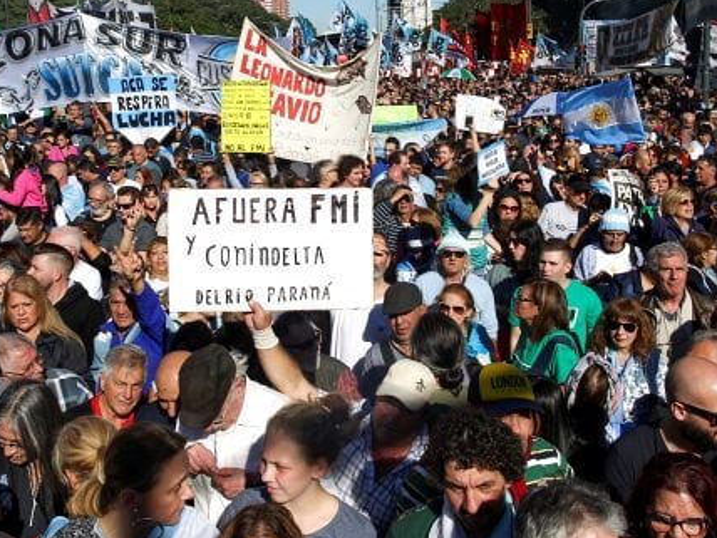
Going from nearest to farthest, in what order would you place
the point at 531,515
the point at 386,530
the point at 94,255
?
the point at 531,515 → the point at 386,530 → the point at 94,255

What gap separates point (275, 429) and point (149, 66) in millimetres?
9613

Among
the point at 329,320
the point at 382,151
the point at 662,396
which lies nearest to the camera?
the point at 662,396

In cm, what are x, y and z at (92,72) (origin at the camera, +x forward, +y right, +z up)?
(1168, -321, 237)

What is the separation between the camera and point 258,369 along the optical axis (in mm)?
5166

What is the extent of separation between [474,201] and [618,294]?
2683 mm

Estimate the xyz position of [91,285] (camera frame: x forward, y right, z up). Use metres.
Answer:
(6.32, -1.72, -0.11)

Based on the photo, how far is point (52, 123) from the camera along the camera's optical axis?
18861 mm

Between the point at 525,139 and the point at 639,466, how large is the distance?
10.5 metres

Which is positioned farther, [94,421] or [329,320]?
[329,320]

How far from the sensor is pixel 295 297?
4.73 metres

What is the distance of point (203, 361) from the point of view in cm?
370

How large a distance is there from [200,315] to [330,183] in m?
3.07

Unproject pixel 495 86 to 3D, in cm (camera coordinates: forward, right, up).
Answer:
(3241, 454, 608)

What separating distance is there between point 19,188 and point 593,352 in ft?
19.4

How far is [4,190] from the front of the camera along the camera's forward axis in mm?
8876

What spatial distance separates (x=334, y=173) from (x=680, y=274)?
3.78 meters

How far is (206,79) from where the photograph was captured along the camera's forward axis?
41.4 feet

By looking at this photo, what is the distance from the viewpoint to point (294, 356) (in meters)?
4.94

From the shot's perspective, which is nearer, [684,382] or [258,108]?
[684,382]

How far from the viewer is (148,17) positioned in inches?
1394

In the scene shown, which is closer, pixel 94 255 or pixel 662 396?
pixel 662 396

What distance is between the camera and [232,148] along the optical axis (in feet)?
24.0
